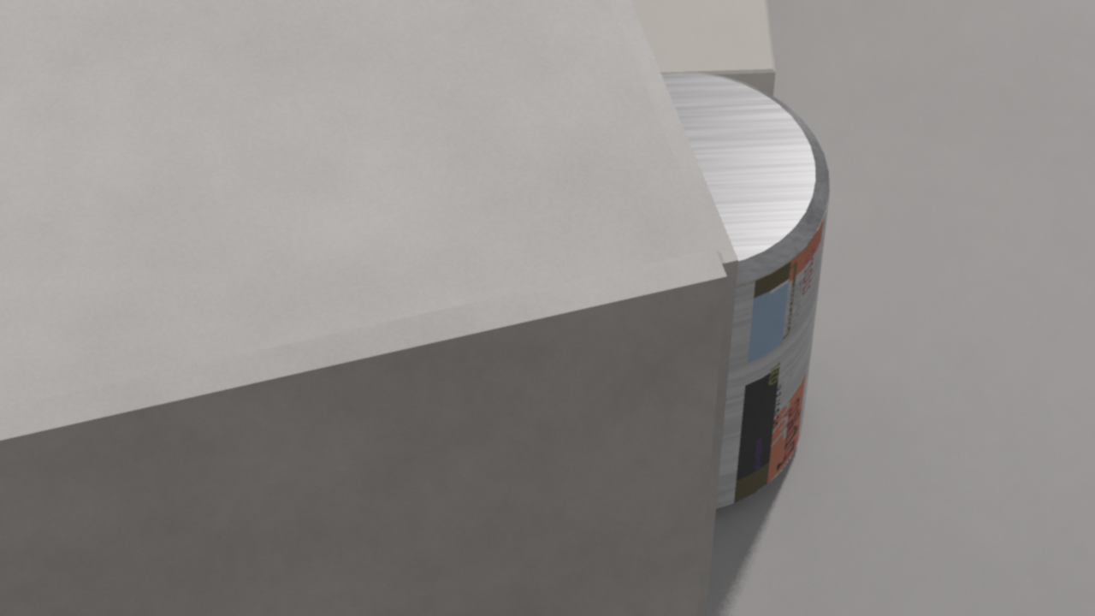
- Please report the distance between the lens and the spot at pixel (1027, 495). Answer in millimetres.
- 1152 mm.
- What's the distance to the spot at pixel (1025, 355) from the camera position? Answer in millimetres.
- 1182 mm.
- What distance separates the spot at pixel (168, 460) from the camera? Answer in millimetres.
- 777 mm.
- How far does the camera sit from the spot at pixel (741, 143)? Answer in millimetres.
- 1085 mm.
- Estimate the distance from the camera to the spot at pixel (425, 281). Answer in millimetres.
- 782 mm.
